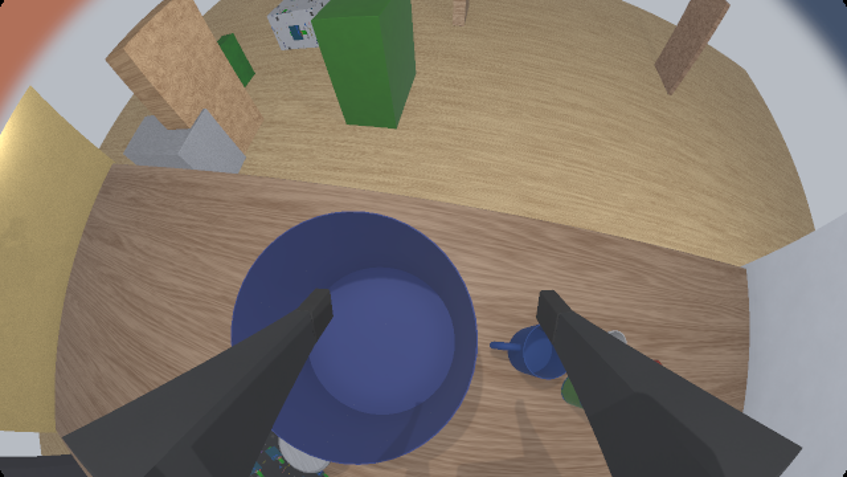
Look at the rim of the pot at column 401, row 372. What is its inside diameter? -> 9.7 in
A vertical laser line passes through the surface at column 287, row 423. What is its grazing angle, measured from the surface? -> 0 deg
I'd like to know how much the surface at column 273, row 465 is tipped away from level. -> 90 deg
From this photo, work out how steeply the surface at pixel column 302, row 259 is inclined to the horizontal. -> 89 deg
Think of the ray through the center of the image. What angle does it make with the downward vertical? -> 20 deg
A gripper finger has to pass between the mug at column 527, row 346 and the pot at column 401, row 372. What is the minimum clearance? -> 1.6 in
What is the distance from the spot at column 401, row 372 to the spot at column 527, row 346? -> 7.8 in
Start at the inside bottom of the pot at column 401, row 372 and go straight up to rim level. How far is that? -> 7.6 in
